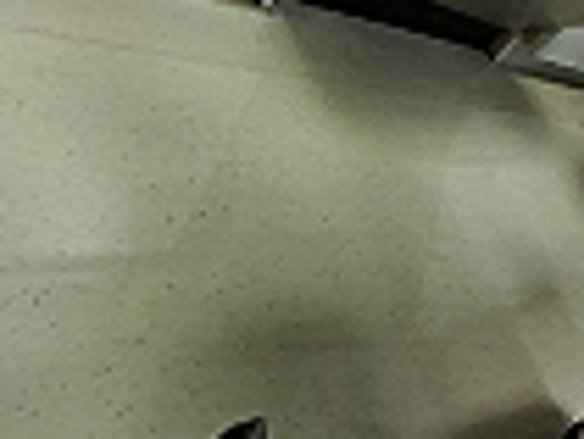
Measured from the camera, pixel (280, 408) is 22.3 inches away.
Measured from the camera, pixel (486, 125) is 43.8 inches away.
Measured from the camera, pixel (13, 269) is 21.3 inches away.
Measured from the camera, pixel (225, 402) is 21.5 inches away.
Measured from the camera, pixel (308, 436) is 22.2 inches away.
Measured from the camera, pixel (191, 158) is 27.6 inches away.
